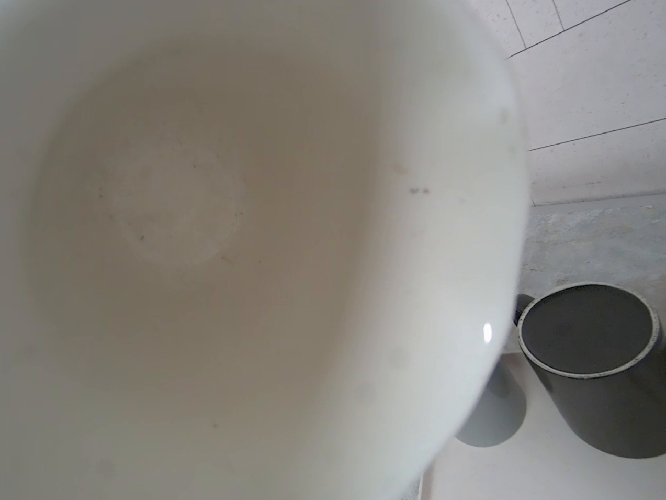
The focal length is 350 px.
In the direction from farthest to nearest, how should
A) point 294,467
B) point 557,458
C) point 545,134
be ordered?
point 545,134, point 557,458, point 294,467

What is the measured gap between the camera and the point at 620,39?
38.5 centimetres

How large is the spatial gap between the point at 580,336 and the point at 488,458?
0.466 feet

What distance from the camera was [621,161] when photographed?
1.509ft

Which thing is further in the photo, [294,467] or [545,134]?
[545,134]

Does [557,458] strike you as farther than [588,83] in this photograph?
No

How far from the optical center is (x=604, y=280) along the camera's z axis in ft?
1.302

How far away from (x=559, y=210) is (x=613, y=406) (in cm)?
31.4

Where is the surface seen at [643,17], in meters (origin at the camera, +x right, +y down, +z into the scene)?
(0.281, -0.200, 0.366)

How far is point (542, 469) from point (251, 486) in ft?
1.056

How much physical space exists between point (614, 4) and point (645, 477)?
38.0 centimetres

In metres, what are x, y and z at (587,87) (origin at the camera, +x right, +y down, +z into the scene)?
(0.276, -0.167, 0.428)

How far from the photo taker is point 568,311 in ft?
0.921

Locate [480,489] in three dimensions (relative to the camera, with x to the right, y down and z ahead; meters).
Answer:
(0.126, 0.195, 0.317)

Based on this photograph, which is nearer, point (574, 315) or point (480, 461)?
point (574, 315)

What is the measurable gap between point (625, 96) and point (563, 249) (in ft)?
0.526

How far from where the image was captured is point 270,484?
71 millimetres

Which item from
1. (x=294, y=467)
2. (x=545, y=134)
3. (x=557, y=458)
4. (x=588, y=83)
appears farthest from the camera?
(x=545, y=134)

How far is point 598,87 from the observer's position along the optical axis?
0.422 metres

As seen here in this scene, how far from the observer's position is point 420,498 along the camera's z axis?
13.34 inches

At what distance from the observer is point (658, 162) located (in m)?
0.438

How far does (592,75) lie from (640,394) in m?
0.324

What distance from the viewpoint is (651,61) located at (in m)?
0.385
